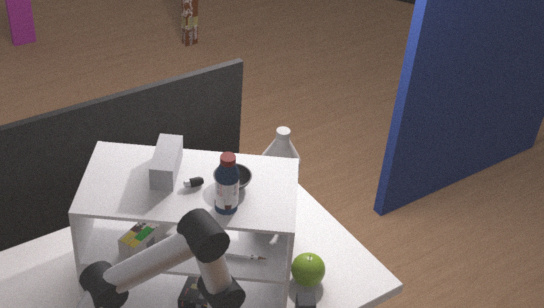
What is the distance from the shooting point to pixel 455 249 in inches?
105.03

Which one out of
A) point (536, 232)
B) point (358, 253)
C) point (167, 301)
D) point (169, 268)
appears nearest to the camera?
point (169, 268)

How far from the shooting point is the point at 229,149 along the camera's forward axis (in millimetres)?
2149

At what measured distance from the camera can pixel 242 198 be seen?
1.434m

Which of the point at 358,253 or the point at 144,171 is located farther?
the point at 358,253

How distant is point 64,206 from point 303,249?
648 millimetres

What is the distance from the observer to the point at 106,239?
1.509 meters

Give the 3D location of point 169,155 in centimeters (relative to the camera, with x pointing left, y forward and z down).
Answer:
(20.3, 144.2, 0.3)

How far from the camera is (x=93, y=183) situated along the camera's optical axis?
4.721 ft

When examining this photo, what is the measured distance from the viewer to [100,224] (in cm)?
154.2

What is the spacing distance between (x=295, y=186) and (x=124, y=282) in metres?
0.402

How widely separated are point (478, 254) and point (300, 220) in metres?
1.106

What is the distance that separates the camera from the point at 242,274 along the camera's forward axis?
4.779 ft

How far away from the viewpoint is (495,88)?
2746 millimetres

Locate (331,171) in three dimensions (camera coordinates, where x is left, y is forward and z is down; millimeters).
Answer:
(-243, 2982, 70)

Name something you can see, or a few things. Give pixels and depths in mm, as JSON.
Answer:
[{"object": "plug", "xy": [194, 182], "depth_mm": 1438}, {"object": "bottle", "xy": [226, 185], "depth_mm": 1346}, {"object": "block", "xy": [165, 162], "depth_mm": 1424}]

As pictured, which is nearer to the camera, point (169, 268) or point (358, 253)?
point (169, 268)

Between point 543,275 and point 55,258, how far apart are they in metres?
1.746
